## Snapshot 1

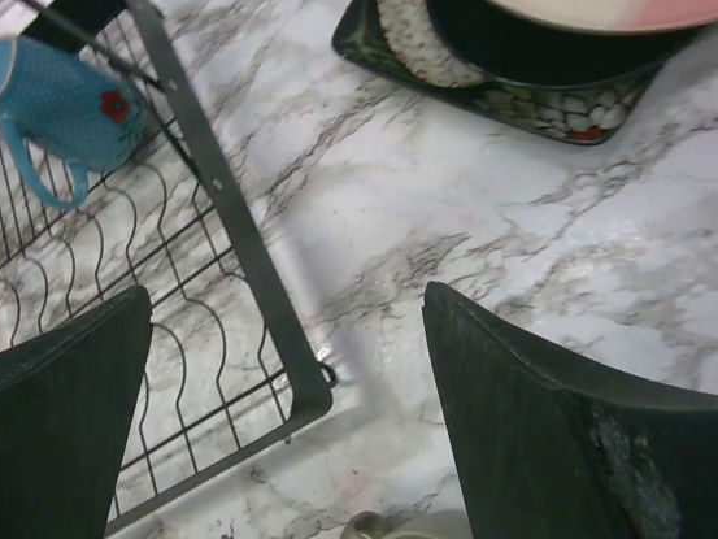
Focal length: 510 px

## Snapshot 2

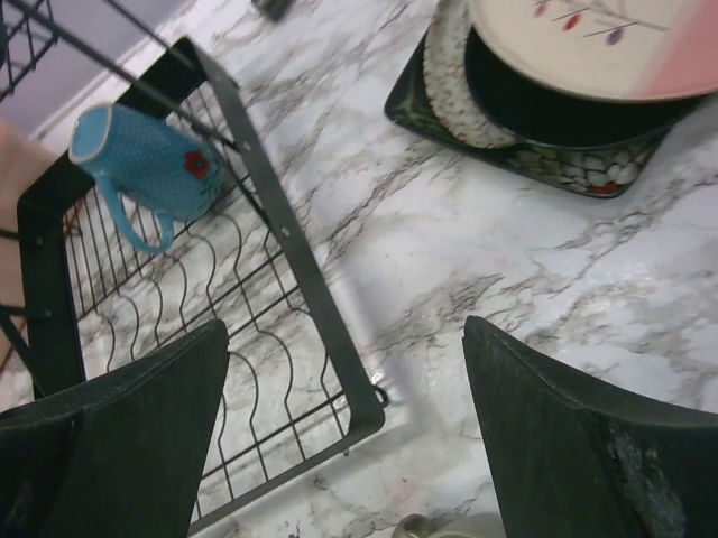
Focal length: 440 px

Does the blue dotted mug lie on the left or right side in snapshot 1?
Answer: left
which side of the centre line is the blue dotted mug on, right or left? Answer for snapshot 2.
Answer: left
